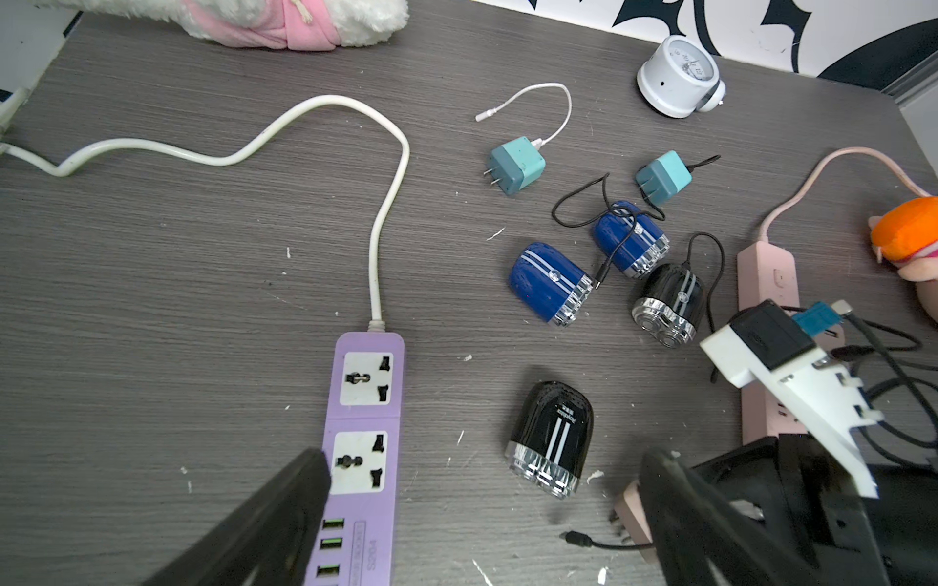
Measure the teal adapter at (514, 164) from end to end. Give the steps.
True span ≈ 5.3 cm
Opposite edges: (493, 179), (537, 149)
Span in pixels = √((537 - 493)² + (179 - 149)²) = 53 px
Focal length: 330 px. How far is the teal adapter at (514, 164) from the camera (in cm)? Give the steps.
Depth = focal length · true span / span in pixels = 330 · 5.3 / 53 = 33.0 cm
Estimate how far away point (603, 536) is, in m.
0.249
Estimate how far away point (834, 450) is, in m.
0.155
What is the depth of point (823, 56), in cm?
53.6
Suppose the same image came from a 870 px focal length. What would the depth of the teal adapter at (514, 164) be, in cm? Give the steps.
Depth = focal length · true span / span in pixels = 870 · 5.3 / 53 = 87.0 cm
